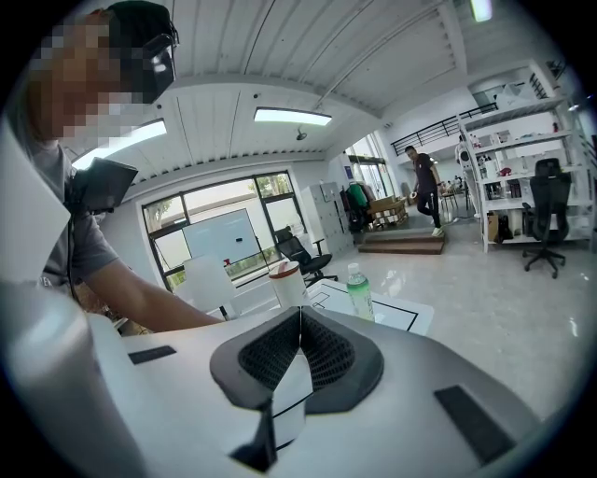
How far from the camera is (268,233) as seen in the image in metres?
3.406

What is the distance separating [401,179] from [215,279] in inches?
353.89

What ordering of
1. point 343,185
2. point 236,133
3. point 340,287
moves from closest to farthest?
point 340,287 → point 236,133 → point 343,185

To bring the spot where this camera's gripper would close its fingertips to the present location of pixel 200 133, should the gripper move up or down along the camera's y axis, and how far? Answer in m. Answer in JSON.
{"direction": "up", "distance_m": 1.616}

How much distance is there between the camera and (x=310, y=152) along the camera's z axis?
3.541 meters

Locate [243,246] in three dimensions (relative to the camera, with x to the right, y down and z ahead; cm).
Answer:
(-100.8, 14.8, 252.2)

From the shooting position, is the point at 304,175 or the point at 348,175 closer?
the point at 304,175

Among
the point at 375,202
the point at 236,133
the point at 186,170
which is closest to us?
the point at 236,133

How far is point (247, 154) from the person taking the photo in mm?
2727

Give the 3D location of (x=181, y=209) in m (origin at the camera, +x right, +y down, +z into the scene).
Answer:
(-2.471, -0.602, 2.465)

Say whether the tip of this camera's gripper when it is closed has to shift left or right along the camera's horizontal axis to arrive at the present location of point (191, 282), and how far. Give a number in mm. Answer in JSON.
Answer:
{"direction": "left", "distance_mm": 347}

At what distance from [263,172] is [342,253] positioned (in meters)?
2.846

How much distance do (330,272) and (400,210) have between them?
2728 millimetres

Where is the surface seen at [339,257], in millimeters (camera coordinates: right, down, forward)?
(991, 466, 3343)

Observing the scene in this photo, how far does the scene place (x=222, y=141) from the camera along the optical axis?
199.2cm

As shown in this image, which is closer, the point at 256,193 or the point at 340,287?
the point at 340,287

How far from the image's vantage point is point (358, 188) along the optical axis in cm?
368.6

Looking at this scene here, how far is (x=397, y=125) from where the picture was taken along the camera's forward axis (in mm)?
5246

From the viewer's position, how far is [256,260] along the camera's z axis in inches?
126.79

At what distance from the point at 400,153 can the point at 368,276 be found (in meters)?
7.732

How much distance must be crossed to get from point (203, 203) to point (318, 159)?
10.386 feet

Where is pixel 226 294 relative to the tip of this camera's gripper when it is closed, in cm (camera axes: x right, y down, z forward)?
(-23.8, 13.9, 32.6)

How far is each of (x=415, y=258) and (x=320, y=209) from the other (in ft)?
7.084

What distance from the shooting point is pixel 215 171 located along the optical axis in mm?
2508

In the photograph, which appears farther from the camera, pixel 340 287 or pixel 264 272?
pixel 264 272

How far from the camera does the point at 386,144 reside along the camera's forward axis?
5.935 meters

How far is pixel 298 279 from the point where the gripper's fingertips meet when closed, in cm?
44.0
